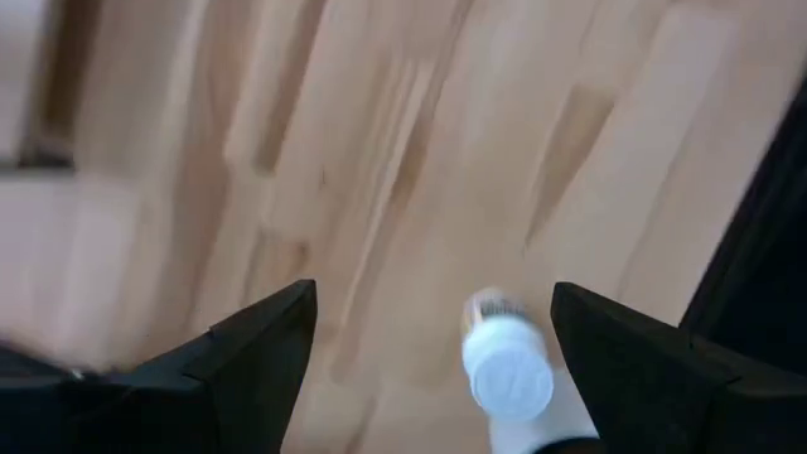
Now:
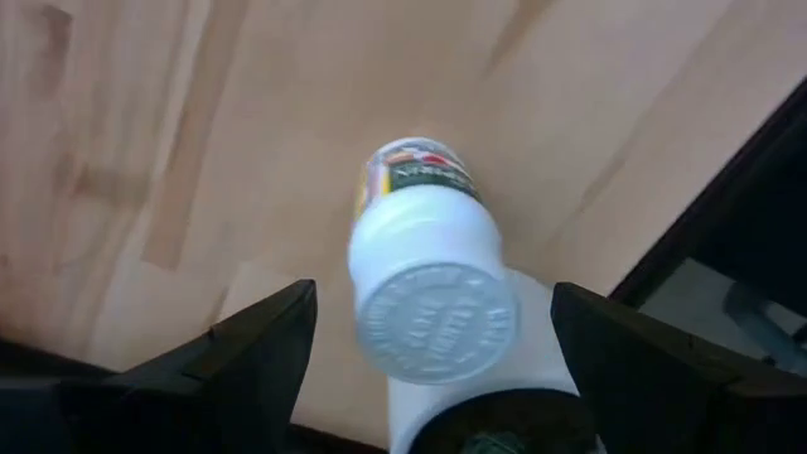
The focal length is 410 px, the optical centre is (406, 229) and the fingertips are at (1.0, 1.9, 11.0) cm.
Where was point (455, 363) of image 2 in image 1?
[524, 408]
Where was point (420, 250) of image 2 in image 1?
[500, 346]
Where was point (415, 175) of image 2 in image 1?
[495, 308]
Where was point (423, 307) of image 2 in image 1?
[504, 377]
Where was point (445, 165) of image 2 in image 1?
[510, 303]
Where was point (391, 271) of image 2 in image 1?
[486, 358]
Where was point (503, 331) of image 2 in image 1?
[545, 389]
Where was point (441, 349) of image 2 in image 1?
[515, 399]
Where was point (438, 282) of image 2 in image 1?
[510, 361]
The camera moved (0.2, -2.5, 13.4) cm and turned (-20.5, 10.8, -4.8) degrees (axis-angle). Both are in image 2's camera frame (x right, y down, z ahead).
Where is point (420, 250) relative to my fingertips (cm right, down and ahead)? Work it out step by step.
Match in image 1: (500, 346)
Lens distortion: small
Without the rotation = (500, 346) rotated by (20.5, -10.8, 4.8) degrees = (415, 199)
Shift in y = 199 - 250 = -51 px
Pixels from centre = 199 - 229 = -30 px
Depth = (focal length * move down - pixels from centre * move ahead) / shift = (410 * (-2.5) - (-30) * 13.4) / (-51) = (-1025 - (-402)) / (-51) = -623 / (-51) = 12.2 cm
Right of the camera = (x - centre x) * depth / focal length = (420 - 406) * 12.2 / 410 = 0.4 cm
Down from the camera = (y - centre y) * depth / focal length = (250 - 229) * 12.2 / 410 = 0.6 cm
Offset = (right, down, depth) - fingertips = (0.4, 0.6, 12.2) - (1.0, 1.9, 11.0) = (-0.6, -1.3, 1.2) cm
Would closing now pinch that exact spot? no
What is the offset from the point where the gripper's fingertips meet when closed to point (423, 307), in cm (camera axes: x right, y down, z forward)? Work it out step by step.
Match in image 1: (504, 377)
Lens distortion: small
Without the rotation = (504, 377) rotated by (20.5, -10.8, 4.8) degrees = (415, 226)
Shift in y = 226 - 307 = -81 px
Pixels from centre = 226 - 229 = -3 px
Depth = (focal length * move down - pixels from centre * move ahead) / shift = (410 * (-2.5) - (-3) * 13.4) / (-81) = (-1025 - (-40.2)) / (-81) = -984.8 / (-81) = 12.2 cm
Right of the camera = (x - centre x) * depth / focal length = (423 - 406) * 12.2 / 410 = 0.5 cm
Down from the camera = (y - centre y) * depth / focal length = (307 - 229) * 12.2 / 410 = 2.3 cm
Offset = (right, down, depth) - fingertips = (0.5, 2.3, 12.2) - (1.0, 1.9, 11.0) = (-0.5, 0.4, 1.2) cm
Would closing now pinch that exact spot? maybe
